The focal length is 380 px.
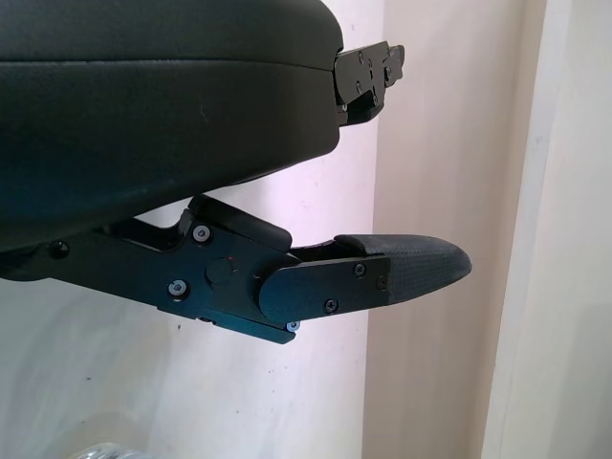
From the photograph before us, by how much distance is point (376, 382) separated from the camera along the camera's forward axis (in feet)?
1.819

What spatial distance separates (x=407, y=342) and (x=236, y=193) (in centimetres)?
41.4

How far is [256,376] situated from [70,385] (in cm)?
12.8

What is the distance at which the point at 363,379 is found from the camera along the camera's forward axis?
1.747ft

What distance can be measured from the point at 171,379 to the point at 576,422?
0.599 m

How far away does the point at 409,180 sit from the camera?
1.646 feet

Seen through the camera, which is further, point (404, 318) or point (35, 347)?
point (404, 318)

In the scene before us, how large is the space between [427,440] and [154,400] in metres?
0.522

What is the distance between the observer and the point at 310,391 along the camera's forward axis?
0.324m

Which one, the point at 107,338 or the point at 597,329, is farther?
the point at 597,329

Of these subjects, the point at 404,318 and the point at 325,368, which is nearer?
the point at 325,368

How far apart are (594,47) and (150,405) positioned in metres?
0.565

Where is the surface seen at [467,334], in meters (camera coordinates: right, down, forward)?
(0.219, 0.144, 0.504)

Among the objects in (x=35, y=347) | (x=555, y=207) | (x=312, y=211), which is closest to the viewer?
(x=35, y=347)

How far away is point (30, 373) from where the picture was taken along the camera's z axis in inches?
4.32

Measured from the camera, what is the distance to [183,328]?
0.169m

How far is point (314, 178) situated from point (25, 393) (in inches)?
9.26

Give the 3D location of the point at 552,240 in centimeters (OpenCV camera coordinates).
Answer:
(32.2, 1.7, 48.4)

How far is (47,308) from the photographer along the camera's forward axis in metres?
0.113

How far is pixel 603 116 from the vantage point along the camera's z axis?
1.457 ft

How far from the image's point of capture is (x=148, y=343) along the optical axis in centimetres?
15.1

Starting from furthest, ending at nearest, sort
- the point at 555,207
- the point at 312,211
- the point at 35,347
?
the point at 555,207
the point at 312,211
the point at 35,347

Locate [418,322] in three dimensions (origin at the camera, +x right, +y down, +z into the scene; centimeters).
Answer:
(15.8, 13.3, 52.2)
